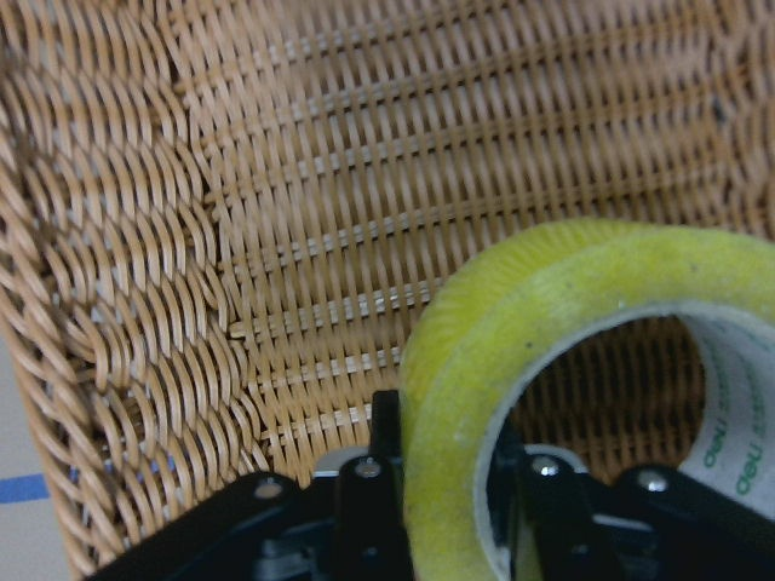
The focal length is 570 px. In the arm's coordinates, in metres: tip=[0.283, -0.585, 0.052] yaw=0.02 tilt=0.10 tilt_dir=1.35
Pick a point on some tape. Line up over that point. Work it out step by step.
Tape: at (561, 283)
Spot straight below the gripper: (438, 425)
Gap right in the picture ~ 0.022 m
Gap up in the picture ~ 0.044 m
Picture right, in the arm's axes = (cos(yaw), sin(yaw)) = (cos(0.02), sin(0.02)) = (1.000, 0.020)
Picture up, in the arm's axes = (-sin(yaw), cos(yaw)) = (-0.020, 1.000)
Move = gap right * picture right + gap up * picture up = 0.022 * (1.000, 0.020) + 0.044 * (-0.020, 1.000) = (0.021, 0.044) m
Target = tip + move = (0.283, -0.585) + (0.021, 0.044) = (0.304, -0.541) m
Length of the move = sqrt(0.021**2 + 0.044**2) = 0.049 m
Already lined up (within 0.02 m)? 0.049 >= 0.02, so no
